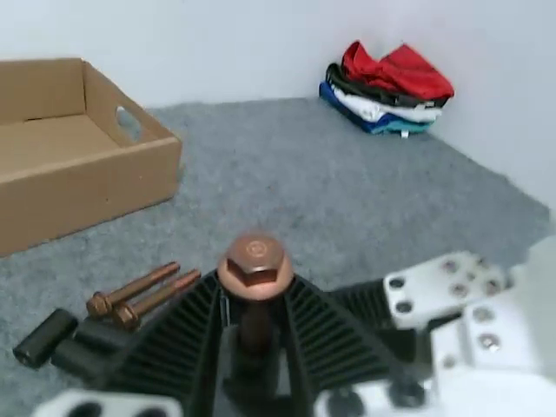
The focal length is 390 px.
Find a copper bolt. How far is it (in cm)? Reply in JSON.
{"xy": [101, 304], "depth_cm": 26.4}
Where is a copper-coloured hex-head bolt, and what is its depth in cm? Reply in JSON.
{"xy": [255, 271], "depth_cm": 10.8}
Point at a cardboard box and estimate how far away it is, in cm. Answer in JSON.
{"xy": [74, 173], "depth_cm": 29.1}
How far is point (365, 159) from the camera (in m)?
0.570
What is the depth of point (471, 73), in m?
0.647
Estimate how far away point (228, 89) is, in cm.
59.3
